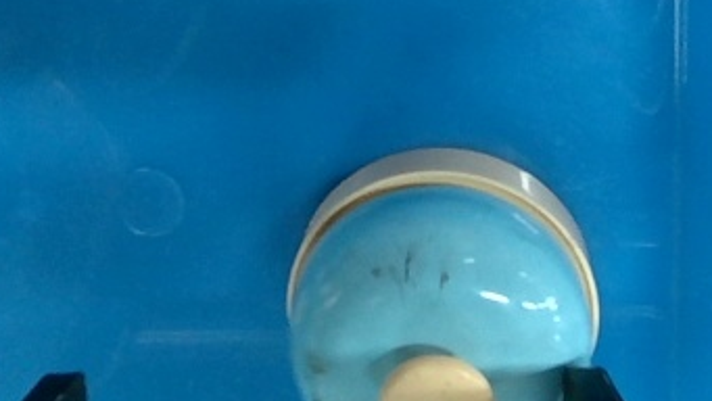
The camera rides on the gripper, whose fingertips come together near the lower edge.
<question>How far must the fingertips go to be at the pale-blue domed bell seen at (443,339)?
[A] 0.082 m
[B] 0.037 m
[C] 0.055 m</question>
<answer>[B]</answer>
